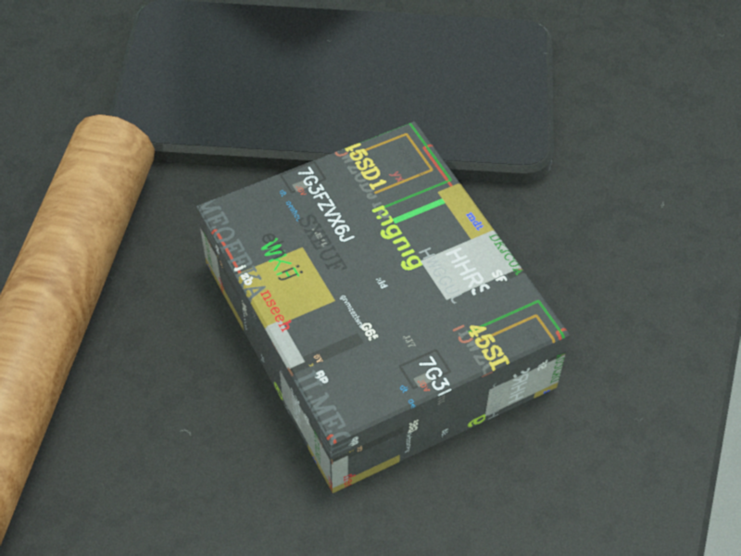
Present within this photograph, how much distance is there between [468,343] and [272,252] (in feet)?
0.20

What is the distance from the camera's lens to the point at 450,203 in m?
0.35

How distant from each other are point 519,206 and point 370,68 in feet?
0.23

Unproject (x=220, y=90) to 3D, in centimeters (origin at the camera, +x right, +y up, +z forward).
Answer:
(-4.8, 6.1, 40.0)

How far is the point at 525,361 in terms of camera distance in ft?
1.06

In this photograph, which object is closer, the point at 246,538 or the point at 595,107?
the point at 246,538

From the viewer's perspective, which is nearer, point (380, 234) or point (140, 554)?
point (140, 554)

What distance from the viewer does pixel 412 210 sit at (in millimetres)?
346

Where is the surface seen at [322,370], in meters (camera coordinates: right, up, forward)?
(-0.012, -0.024, 0.316)

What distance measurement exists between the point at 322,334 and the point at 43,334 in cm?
7.5

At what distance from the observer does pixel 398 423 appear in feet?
1.03

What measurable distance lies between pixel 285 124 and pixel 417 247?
78mm

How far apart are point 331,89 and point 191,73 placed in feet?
0.15

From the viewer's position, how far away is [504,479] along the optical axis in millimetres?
330

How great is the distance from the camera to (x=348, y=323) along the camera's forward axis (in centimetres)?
32.4

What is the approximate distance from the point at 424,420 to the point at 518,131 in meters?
0.11

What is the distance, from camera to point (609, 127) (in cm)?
40.3

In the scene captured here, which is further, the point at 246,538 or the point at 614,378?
the point at 614,378

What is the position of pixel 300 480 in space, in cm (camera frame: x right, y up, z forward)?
(-1.9, -5.4, 32.9)

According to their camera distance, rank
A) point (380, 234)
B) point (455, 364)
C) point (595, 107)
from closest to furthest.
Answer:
point (455, 364) < point (380, 234) < point (595, 107)

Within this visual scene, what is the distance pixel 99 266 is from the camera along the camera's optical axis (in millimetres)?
349

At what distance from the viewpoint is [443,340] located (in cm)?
32.1

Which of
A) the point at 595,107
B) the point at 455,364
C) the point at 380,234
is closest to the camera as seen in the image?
the point at 455,364
